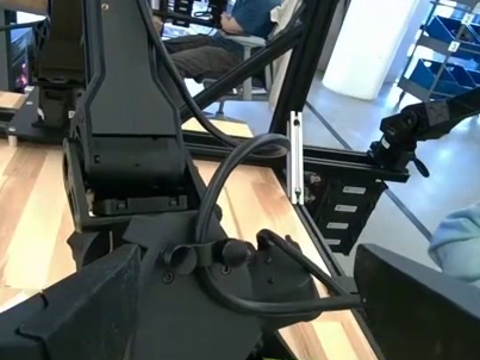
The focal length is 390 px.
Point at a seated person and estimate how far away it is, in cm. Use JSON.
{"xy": [245, 20], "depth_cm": 194.2}
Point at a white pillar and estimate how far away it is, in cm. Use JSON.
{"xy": [367, 31], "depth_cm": 391.4}
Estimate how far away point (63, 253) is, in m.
0.407
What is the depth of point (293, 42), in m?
0.567
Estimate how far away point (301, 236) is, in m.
0.525
